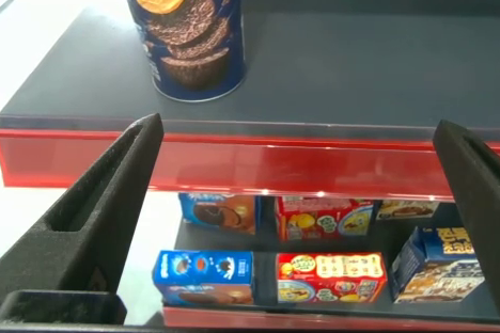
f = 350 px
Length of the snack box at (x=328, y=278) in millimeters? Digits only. 144
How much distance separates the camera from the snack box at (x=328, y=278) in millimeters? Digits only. 463
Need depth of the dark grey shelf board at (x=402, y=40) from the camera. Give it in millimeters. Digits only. 274
